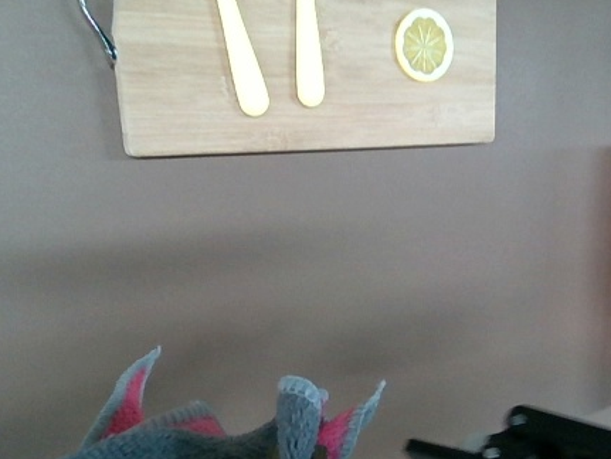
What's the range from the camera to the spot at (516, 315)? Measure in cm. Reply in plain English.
Approximately 59.2 centimeters.

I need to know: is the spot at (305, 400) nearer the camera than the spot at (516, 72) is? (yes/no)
yes

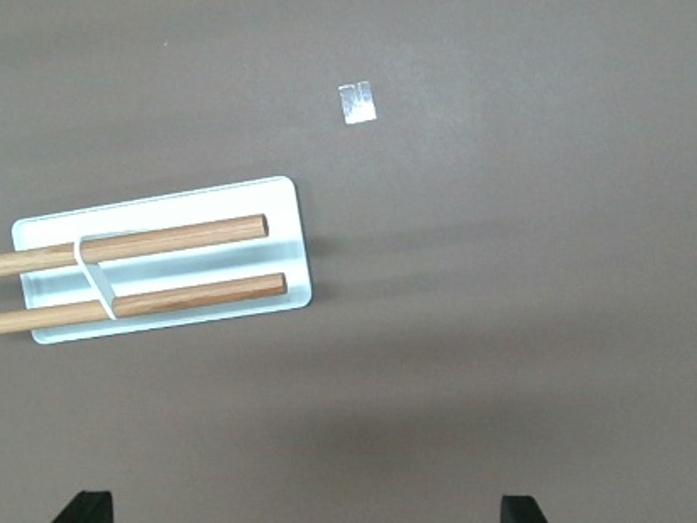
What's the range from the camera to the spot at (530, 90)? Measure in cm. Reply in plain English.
Approximately 50.1 centimeters.

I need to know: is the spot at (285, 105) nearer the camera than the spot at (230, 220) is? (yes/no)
no

